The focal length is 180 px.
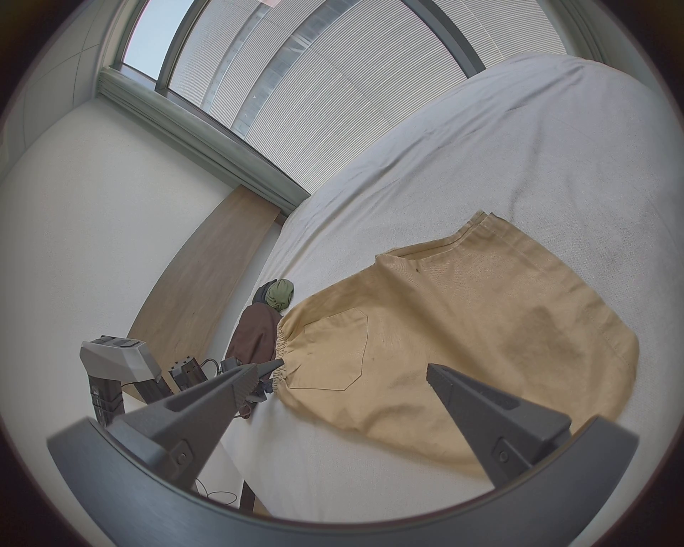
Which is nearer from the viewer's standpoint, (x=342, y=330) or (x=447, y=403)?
(x=447, y=403)

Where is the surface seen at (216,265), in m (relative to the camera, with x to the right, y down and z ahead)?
(-0.725, -0.046, 0.952)

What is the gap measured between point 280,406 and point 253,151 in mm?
1469

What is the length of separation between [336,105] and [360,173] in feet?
2.054

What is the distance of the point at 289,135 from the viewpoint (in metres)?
1.042

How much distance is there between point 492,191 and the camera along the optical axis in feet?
0.695

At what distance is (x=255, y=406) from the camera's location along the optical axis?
0.375 m

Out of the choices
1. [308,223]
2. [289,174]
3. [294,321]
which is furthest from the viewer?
[289,174]

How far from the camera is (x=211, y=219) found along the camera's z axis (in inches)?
40.16

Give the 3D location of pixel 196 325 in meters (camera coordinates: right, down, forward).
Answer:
(-0.732, 0.261, 0.770)

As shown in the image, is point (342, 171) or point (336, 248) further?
point (342, 171)

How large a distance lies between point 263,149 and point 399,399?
5.056 feet

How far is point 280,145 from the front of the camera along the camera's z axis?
1.101 m

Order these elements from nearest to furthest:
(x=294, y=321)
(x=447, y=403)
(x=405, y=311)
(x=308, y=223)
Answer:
1. (x=447, y=403)
2. (x=405, y=311)
3. (x=294, y=321)
4. (x=308, y=223)

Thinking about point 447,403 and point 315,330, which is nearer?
point 447,403

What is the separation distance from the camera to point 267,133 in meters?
1.032

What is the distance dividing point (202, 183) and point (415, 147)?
143.1 cm

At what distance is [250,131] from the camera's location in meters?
1.028

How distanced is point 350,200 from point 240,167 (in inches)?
40.41

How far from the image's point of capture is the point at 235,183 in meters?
1.218

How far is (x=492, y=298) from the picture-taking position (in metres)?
0.160

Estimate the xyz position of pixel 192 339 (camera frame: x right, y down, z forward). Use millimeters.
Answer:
(-738, 325, 730)

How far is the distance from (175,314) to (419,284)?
1068 millimetres
